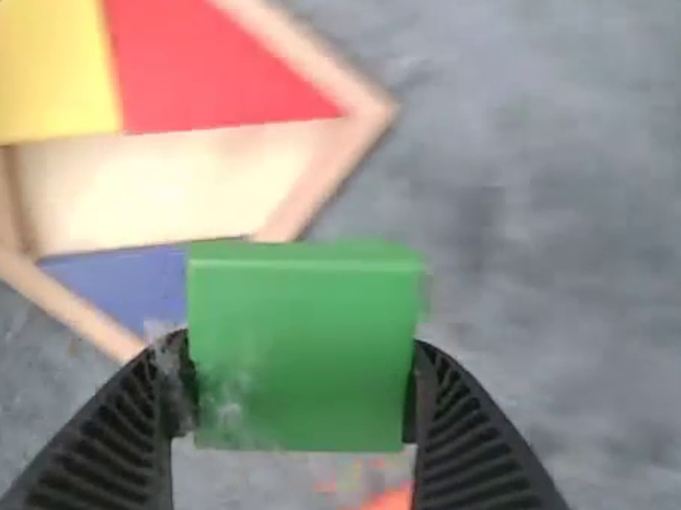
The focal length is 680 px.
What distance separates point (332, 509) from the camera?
24.8 centimetres

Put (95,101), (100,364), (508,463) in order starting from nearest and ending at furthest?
(508,463), (95,101), (100,364)

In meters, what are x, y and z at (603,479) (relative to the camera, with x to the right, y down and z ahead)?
(0.096, 0.082, 0.253)

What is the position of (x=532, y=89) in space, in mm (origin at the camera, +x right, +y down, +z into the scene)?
(64, -55, 228)

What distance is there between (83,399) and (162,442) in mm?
146

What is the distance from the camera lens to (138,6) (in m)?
0.210

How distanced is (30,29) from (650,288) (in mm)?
222

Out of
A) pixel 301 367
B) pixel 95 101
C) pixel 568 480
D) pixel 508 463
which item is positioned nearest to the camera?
pixel 508 463

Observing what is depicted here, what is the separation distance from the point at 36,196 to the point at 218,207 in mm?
58

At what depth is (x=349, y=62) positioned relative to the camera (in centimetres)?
22.1

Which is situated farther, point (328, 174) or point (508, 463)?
point (328, 174)

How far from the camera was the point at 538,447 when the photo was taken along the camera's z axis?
0.249 m

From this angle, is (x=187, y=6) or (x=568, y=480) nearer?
(x=187, y=6)

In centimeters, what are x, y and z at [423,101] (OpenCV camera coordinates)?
(2.7, -5.1, 22.5)

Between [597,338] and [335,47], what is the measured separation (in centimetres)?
13.6

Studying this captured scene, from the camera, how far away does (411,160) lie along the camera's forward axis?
22.8cm

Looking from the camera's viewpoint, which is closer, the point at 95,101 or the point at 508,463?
the point at 508,463

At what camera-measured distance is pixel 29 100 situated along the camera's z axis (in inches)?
8.23

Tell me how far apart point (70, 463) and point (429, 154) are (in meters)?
0.163

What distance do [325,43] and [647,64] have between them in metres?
0.108

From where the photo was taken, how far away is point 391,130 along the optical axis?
0.226m

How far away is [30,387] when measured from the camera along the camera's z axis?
0.230 m

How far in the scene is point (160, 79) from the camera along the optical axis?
0.698ft
